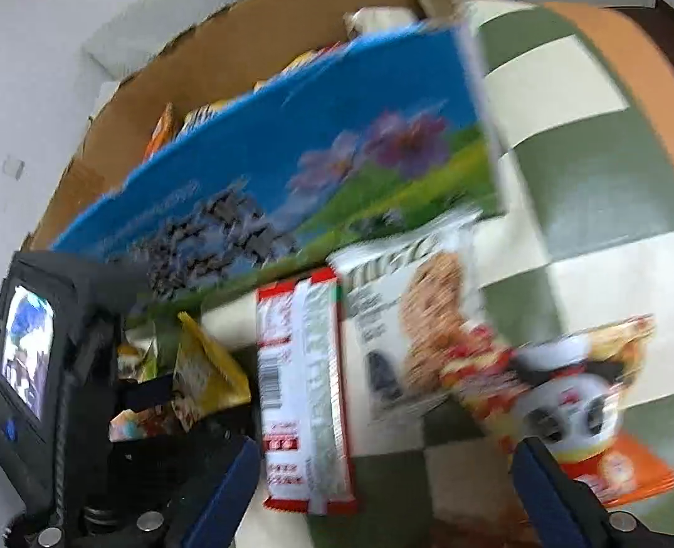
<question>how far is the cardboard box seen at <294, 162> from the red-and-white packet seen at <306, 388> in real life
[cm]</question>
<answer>approx. 11.4 cm</answer>
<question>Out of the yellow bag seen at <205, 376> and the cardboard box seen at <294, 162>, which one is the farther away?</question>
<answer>the yellow bag</answer>
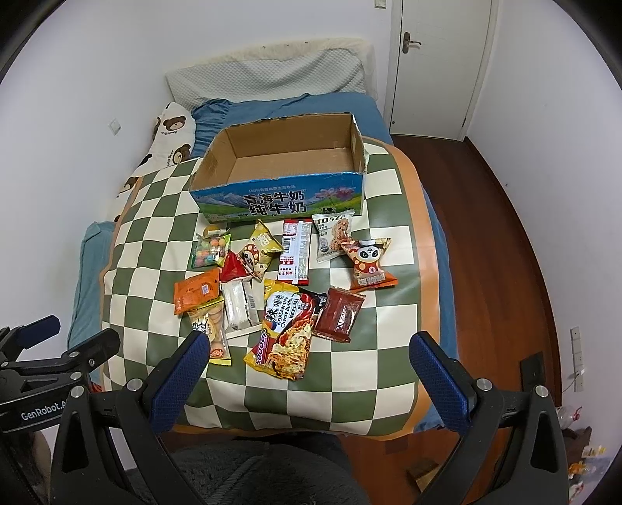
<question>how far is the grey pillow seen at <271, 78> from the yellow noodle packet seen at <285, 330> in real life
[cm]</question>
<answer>approx. 163.2 cm</answer>
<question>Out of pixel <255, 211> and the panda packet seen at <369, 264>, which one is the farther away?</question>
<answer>pixel <255, 211></answer>
